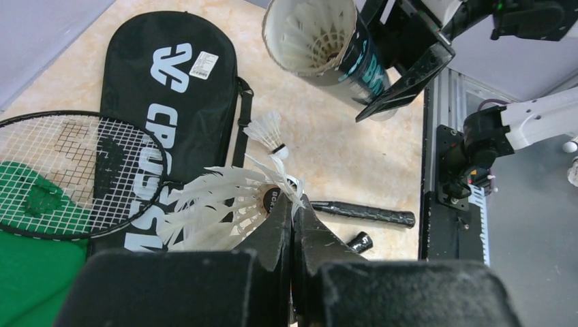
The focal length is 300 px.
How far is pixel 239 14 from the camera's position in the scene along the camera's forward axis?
2.206 ft

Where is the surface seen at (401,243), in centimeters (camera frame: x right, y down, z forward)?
(18.9, 14.1, 51.7)

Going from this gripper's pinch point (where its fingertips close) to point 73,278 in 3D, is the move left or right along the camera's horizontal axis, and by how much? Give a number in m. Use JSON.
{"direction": "left", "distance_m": 0.264}

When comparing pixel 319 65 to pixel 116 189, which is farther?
pixel 116 189

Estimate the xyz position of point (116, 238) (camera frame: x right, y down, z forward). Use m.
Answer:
(-0.239, 0.100, 0.393)

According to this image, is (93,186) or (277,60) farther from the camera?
(93,186)

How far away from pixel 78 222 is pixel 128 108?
0.656 feet

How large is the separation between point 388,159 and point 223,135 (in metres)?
0.33

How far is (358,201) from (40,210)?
0.47 metres

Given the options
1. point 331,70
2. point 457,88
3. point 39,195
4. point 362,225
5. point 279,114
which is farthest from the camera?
point 457,88

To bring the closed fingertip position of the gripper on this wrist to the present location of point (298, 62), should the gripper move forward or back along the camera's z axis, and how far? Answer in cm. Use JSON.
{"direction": "forward", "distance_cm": 7.0}

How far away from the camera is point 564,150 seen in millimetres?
750

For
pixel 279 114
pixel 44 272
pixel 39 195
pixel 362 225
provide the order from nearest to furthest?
pixel 44 272 → pixel 39 195 → pixel 362 225 → pixel 279 114

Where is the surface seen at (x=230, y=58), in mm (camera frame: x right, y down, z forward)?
(-123, -204, 572)

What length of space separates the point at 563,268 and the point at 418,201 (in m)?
0.33

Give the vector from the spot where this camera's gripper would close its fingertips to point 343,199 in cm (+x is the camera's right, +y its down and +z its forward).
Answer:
(8.9, 4.6, 37.7)

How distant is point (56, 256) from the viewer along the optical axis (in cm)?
34.4

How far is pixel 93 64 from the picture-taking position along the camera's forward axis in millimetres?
515

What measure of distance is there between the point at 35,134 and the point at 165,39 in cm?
27.2

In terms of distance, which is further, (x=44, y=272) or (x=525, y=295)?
(x=525, y=295)

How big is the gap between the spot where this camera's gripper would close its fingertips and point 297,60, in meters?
0.12

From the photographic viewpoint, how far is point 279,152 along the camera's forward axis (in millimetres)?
509

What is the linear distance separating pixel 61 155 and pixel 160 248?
0.19m

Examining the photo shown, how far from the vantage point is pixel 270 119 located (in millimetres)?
498

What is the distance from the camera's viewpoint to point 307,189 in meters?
0.52

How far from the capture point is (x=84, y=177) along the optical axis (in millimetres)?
406

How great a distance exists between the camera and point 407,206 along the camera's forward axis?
0.56 meters
